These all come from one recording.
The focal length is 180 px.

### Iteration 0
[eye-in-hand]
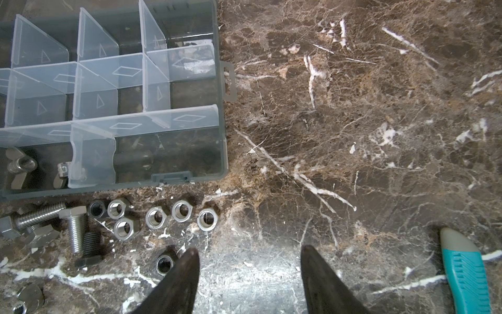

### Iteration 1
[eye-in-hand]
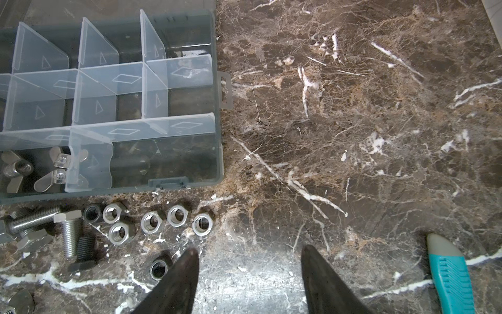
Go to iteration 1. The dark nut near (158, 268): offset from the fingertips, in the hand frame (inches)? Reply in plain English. Looks like 4.1 in left, 4.5 in down and 2.6 in forward.
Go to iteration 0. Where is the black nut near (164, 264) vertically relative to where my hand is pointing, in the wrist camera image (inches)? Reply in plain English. Moving 4.3 in down aligns it.
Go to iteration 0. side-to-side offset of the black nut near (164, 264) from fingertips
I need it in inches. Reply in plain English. 3.9 in left to line up with the black nut near (164, 264).
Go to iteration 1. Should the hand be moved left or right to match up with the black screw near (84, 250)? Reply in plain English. The answer is left.
